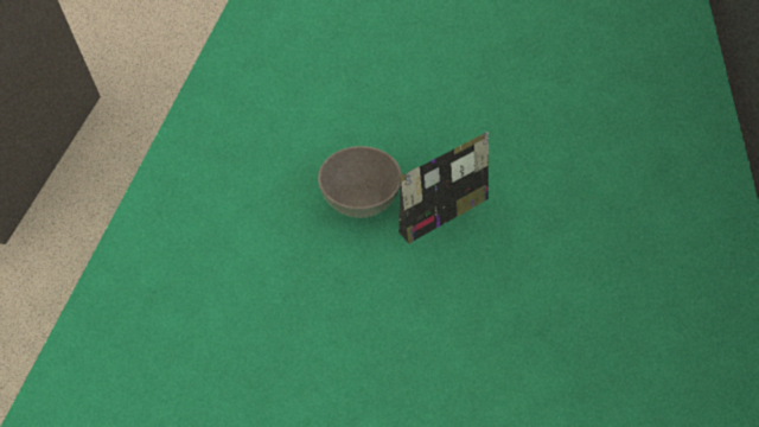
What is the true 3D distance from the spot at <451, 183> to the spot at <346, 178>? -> 17.9 centimeters
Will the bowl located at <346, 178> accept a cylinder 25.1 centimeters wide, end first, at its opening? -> nope
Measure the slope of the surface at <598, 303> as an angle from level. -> 0°
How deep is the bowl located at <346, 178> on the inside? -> 5.5 centimeters
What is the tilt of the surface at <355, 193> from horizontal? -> 0°
